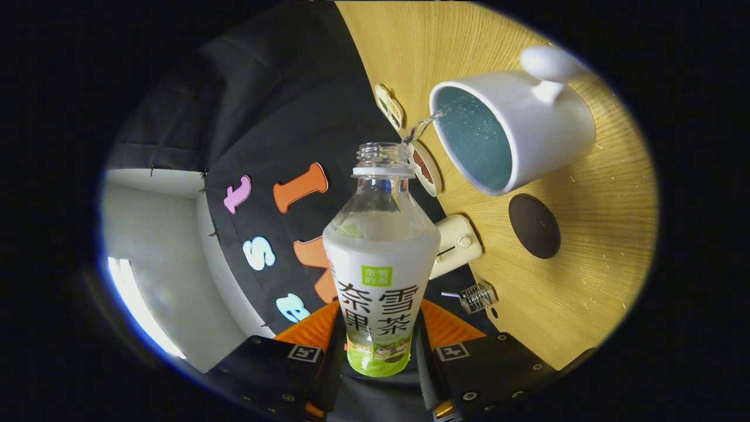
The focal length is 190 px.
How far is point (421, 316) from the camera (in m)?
0.110
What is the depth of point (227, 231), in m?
0.975
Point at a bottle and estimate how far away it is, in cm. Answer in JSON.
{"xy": [381, 235], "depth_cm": 7.9}
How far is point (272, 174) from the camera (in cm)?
86.1
